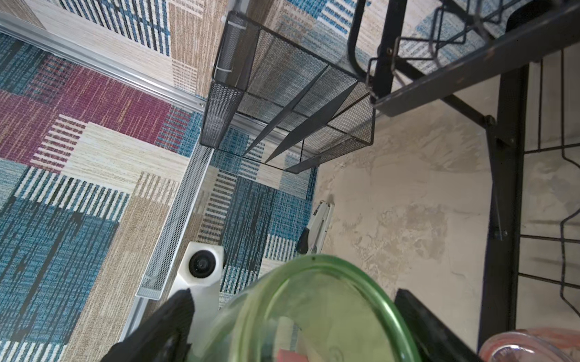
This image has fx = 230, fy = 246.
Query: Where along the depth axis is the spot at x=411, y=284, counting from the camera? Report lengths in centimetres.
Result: Somewhere near 37.5 cm.
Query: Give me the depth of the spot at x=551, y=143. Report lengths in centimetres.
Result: Roughly 26.4 cm from the viewpoint.
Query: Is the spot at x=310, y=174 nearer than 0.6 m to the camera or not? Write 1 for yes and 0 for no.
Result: 0
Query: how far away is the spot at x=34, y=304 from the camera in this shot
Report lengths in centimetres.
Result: About 51.5 cm from the camera.
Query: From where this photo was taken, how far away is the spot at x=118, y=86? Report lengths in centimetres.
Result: Roughly 65.2 cm.
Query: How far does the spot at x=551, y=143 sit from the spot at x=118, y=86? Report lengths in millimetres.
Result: I'd say 903 mm.
